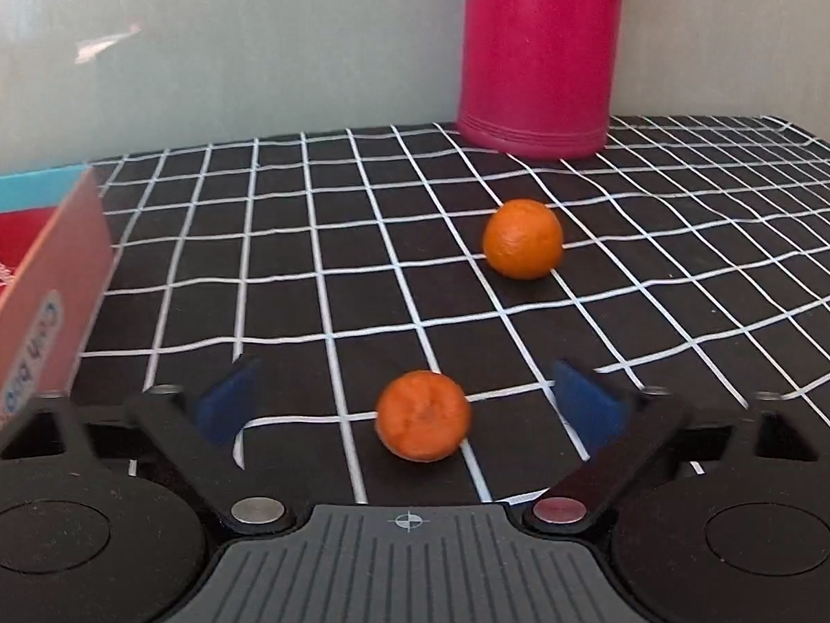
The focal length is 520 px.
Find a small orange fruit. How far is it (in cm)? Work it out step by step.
Position in the image: (522, 242)
Endpoints: (483, 239), (563, 239)
Apparent size = 563 - 483 = 80 px
Real size ≈ 3.9 cm
Distance = focal length · real size / apparent size = 520 · 3.9 / 80 = 25.4 cm
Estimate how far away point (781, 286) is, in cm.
24.2
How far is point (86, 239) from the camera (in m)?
0.212
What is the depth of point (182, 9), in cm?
38.0
